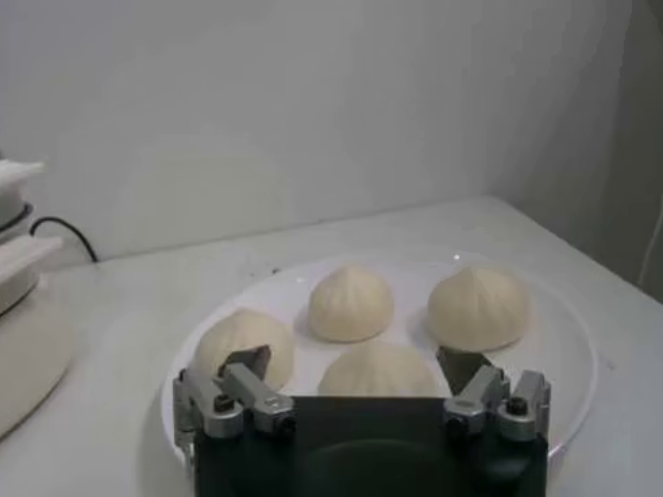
- point x=431, y=272 depth estimate: 477 mm.
- point x=638, y=299 depth estimate: 387 mm.
- point x=625, y=262 depth estimate: 784 mm.
- point x=370, y=104 depth estimate: 645 mm.
- point x=42, y=422 depth estimate: 365 mm.
- point x=305, y=116 depth estimate: 644 mm.
- distance camera to point x=249, y=101: 630 mm.
